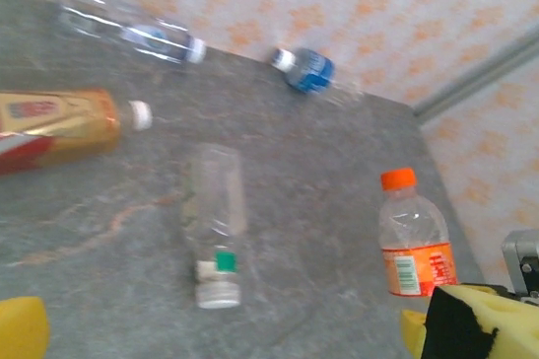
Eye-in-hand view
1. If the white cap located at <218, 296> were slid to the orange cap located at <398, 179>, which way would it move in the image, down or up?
up
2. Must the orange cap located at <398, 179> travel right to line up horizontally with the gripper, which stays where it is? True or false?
false
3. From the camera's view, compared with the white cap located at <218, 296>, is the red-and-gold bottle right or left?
left
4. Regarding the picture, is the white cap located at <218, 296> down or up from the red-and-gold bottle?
down
